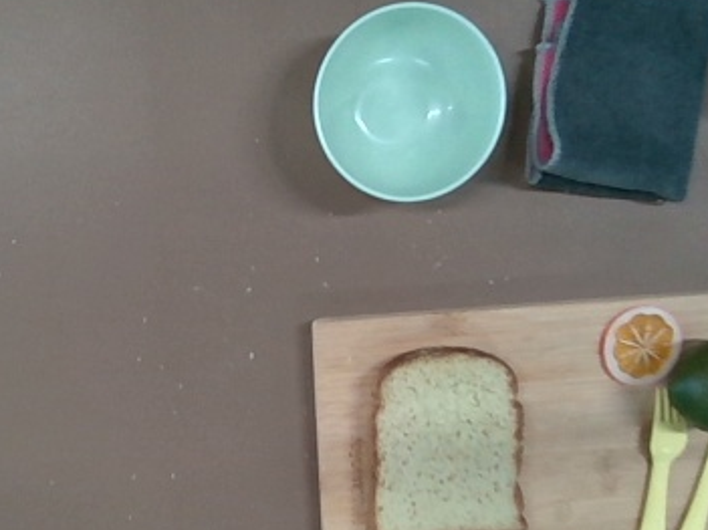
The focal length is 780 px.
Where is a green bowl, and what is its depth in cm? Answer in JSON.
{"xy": [410, 87], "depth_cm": 51.9}
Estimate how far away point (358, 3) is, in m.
0.523
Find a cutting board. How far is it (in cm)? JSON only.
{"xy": [585, 420], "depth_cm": 57.0}
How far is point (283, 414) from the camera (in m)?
0.579
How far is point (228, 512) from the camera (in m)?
0.593
